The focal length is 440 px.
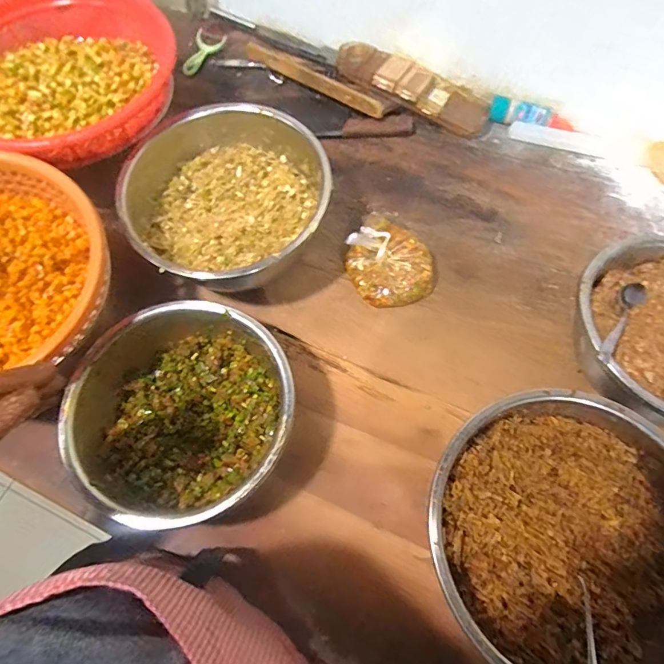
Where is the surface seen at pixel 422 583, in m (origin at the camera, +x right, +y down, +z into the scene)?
(0.104, 0.287, 0.500)

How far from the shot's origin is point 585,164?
0.748 m

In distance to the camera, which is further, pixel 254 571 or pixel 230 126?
pixel 230 126

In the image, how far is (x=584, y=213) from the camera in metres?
0.711

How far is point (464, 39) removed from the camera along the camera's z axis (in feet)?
2.450

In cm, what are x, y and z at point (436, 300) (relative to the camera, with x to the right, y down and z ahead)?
(15.2, -4.5, 63.8)

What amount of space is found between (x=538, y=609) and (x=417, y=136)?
708mm

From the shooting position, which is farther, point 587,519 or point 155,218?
point 155,218

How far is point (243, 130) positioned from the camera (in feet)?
2.154

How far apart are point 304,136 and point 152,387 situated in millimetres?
393

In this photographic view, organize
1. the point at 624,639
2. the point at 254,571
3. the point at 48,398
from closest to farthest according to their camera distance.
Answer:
1. the point at 624,639
2. the point at 254,571
3. the point at 48,398

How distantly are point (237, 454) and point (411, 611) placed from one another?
26.4cm

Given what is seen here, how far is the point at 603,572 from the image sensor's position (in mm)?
437

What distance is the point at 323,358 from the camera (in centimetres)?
61.1

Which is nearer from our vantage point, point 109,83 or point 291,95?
point 109,83

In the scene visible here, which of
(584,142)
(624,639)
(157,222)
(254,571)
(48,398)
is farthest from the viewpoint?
(584,142)

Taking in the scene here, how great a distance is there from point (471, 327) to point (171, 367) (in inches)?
16.46

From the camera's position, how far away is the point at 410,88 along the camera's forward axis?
2.488 ft

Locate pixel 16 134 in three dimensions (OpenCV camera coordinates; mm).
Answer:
(-415, -261, 575)

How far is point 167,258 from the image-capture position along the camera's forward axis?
60.4 cm

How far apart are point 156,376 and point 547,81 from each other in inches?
31.09

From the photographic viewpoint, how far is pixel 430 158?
761 millimetres

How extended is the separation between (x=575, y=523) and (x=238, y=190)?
0.593m
